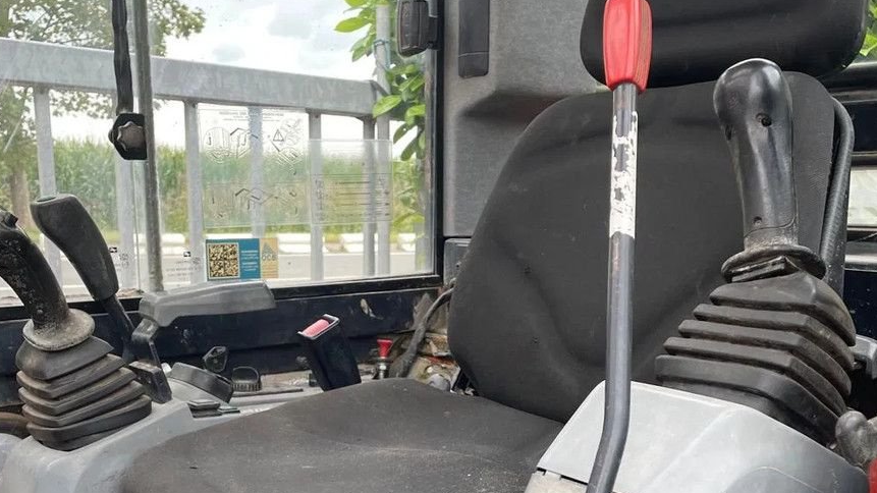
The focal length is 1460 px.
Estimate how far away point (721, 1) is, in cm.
159.8
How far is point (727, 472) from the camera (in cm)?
102.1
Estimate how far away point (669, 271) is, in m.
1.671
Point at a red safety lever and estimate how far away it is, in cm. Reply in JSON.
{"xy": [616, 355], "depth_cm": 96.2}
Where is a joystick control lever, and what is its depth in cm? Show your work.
Position in the image: (764, 169)
Opposite edges: (747, 61), (774, 275)
Span in pixels = √((774 − 747)² + (275 − 61)²) = 216 px
Actual span ≈ 17.7 cm
Depth = focal length × actual span / span in pixels = 1460 × 17.7 / 216 = 119.6 cm
